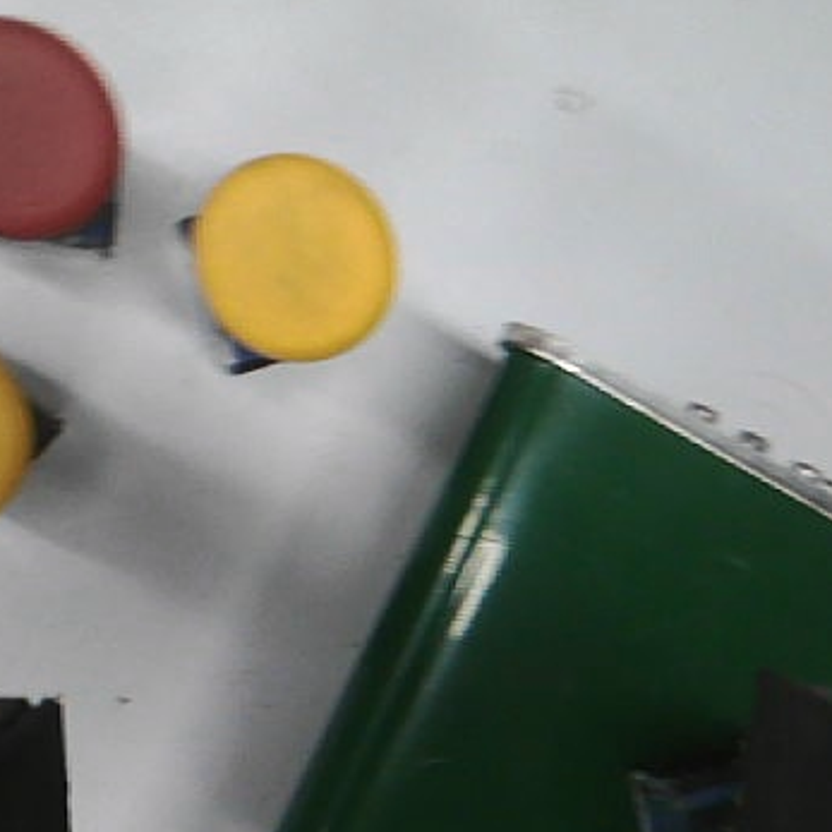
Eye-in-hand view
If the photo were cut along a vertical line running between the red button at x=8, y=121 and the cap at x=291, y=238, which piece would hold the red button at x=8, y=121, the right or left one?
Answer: left
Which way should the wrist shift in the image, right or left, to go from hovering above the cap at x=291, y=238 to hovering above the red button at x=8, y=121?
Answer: left
